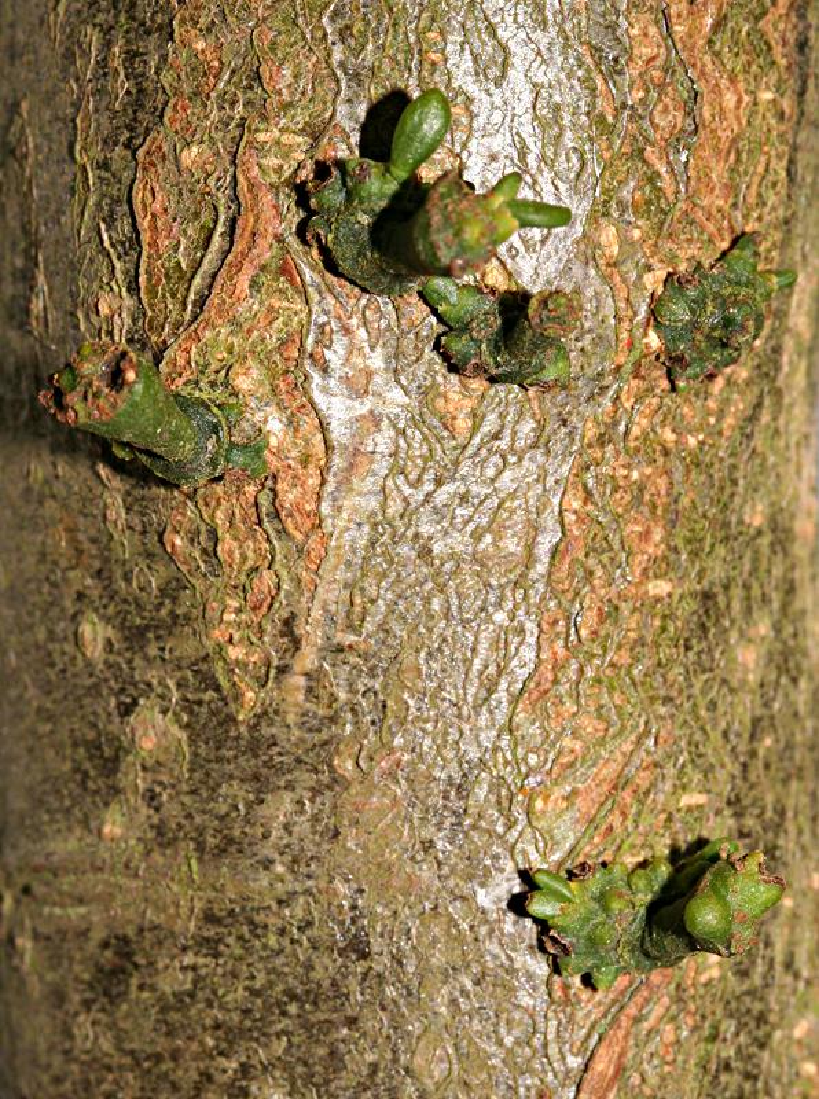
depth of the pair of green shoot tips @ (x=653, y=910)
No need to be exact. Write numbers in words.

Six inches

